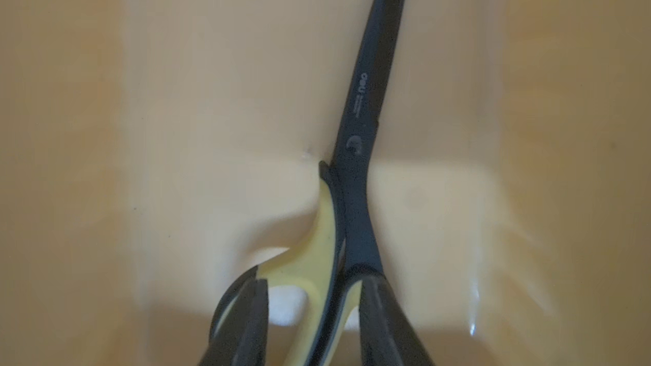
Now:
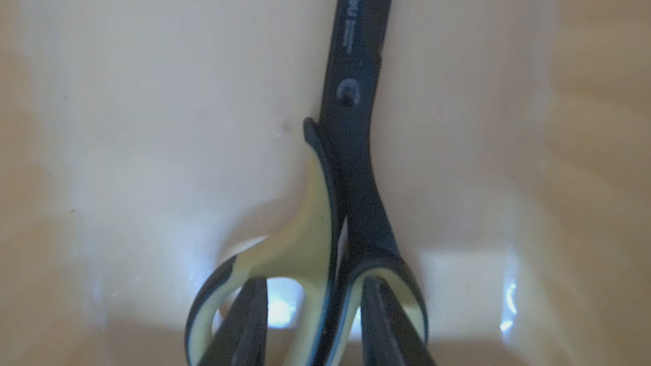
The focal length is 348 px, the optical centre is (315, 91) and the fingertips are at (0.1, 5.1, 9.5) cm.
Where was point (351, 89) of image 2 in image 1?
[356, 143]
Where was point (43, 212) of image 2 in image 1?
[115, 207]
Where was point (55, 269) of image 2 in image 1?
[118, 255]
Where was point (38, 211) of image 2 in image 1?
[112, 206]
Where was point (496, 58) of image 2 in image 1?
[462, 111]
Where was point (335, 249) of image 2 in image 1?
[335, 263]
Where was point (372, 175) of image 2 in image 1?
[367, 208]
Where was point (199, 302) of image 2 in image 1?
[227, 298]
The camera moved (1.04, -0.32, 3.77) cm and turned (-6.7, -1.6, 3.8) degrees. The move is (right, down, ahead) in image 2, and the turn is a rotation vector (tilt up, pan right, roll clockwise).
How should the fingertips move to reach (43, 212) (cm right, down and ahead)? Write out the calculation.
Same point in image 1: (115, 207)
Lens distortion: small
Corrected for the turn = (115, 207) rotated by (6.7, 1.6, -3.8) degrees = (140, 174)
Disparity in x = 140 − 43 = 97 px
Pixels from centre = 140 − 315 = -175 px
Depth = (focal length × move right − pixels from centre × move ahead) ÷ disparity = (348 × 1.04 − (-175) × 3.77) ÷ 97 = (361.92 − (-659.75)) ÷ 97 = 1021.67 ÷ 97 = 10.5 cm
Right of the camera ≈ -8.2 cm
Down from the camera ≈ 3.4 cm
Offset = (right, down, depth) − fingertips = (-8.2, 3.4, 10.5) − (0.1, 5.1, 9.5) = (-8.3, -1.7, 1.0) cm
Would the fingertips close on that exact spot? no
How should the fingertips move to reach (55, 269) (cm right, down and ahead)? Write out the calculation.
Same point in image 1: (118, 255)
Lens distortion: small
Corrected for the turn = (118, 255) rotated by (6.7, 1.6, -3.8) degrees = (149, 217)
Disparity in x = 149 − 55 = 94 px
Pixels from centre = 149 − 315 = -166 px
Depth = (focal length × move right − pixels from centre × move ahead) ÷ disparity = (348 × 1.04 − (-166) × 3.77) ÷ 94 = (361.92 − (-625.82)) ÷ 94 = 987.74 ÷ 94 = 10.5 cm
Right of the camera ≈ -7.9 cm
Down from the camera ≈ 5.0 cm
Offset = (right, down, depth) − fingertips = (-7.9, 5.0, 10.5) − (0.1, 5.1, 9.5) = (-8.0, -0.1, 1.0) cm
Would the fingertips close on that exact spot? no
